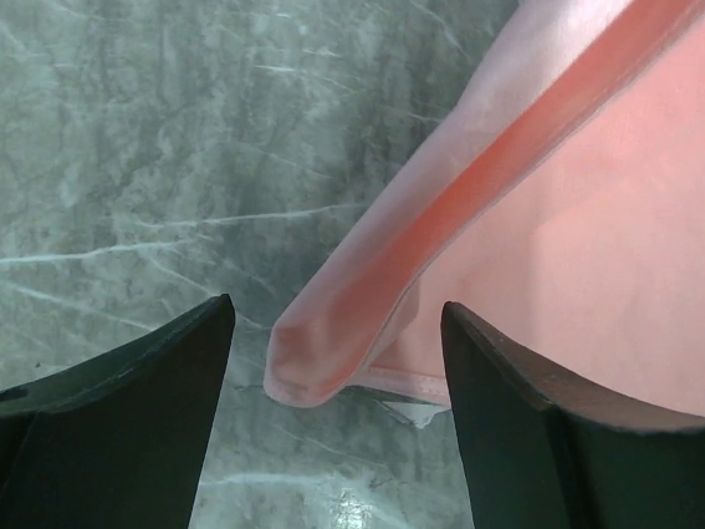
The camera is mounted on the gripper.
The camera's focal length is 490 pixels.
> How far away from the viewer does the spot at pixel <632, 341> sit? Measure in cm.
19.3 cm.
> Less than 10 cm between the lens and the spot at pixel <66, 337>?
No.
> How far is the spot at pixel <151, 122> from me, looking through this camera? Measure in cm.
21.3 cm.
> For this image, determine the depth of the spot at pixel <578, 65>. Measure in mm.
118 mm.
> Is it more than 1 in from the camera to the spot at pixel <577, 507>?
Yes.
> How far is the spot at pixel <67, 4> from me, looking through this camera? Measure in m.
0.219 m.
